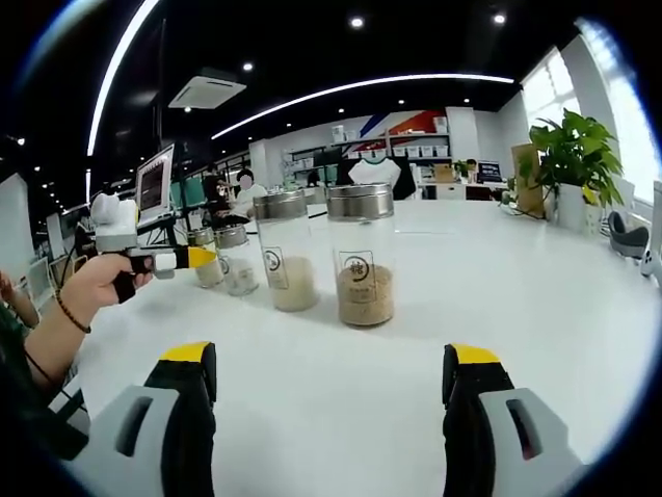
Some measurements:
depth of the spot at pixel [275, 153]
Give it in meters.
approximately 5.461 meters
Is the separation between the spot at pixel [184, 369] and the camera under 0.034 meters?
no
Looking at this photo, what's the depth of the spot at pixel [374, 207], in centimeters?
approximately 15.3 centimeters
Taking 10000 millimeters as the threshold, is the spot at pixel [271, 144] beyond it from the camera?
no
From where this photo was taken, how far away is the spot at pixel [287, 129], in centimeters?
approximately 505.2 centimeters
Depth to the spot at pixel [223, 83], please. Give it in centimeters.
approximately 206.5 centimeters
